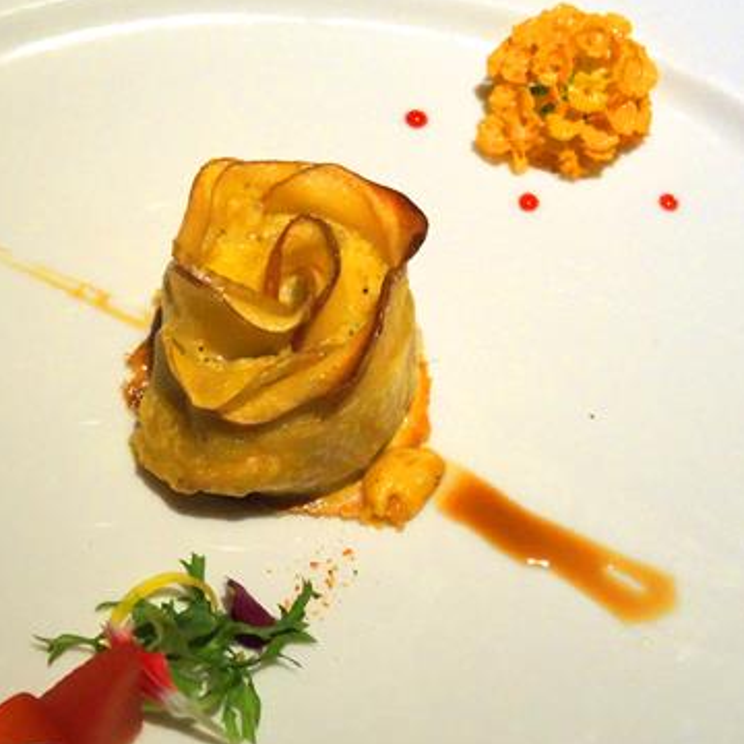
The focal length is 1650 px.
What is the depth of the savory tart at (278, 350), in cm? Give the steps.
Edge pixels: (280, 160), (280, 501)
True size ≈ 5.7 cm
Size in the image = 501 - 160 = 341 px
Depth = focal length · true size / size in the image = 1650 · 5.7 / 341 = 27.6 cm
